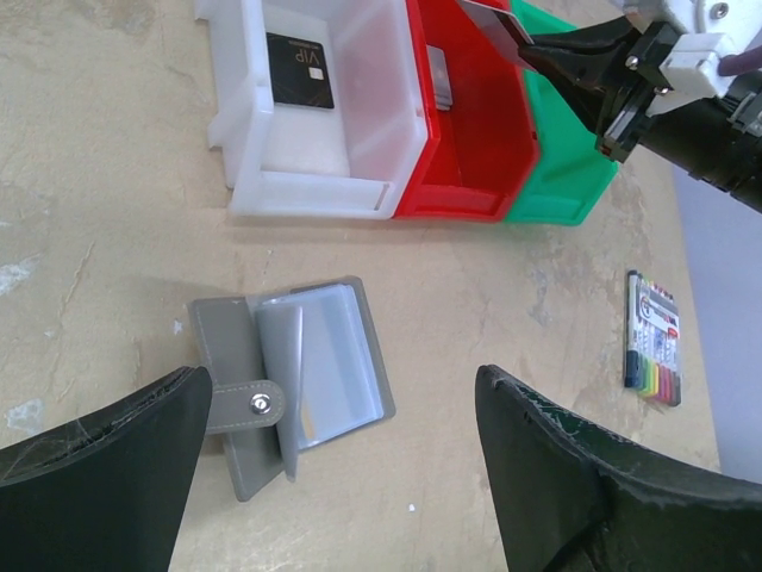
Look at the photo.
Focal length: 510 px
(1) What distance is the green tray at (572, 175) from the camera at, in meters? Round it. Just the number.
Solution: 0.49
(2) Work out how far left or right the green tray at (572, 175) is from the claw. Report lengths in meters. Round it. Just the number. Count right as positive.
Solution: +0.21
